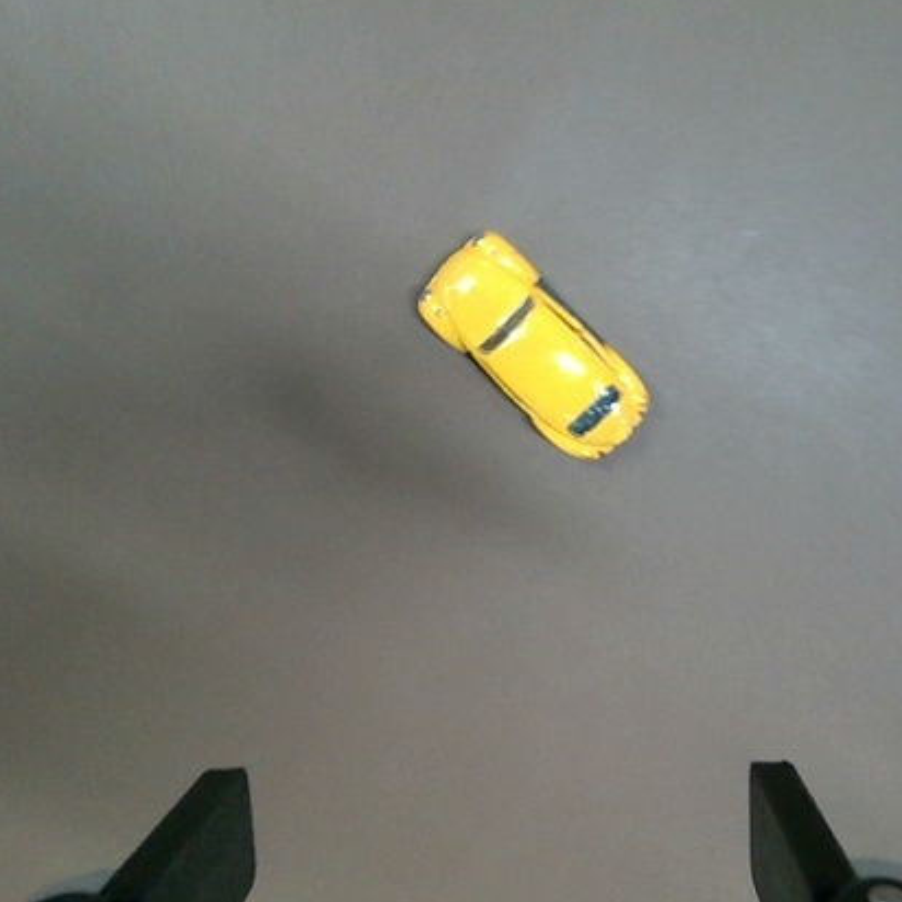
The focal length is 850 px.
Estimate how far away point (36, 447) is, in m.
0.371
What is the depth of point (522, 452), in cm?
37.5
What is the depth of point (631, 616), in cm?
38.9
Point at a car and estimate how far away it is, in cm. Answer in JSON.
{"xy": [489, 301], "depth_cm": 32.8}
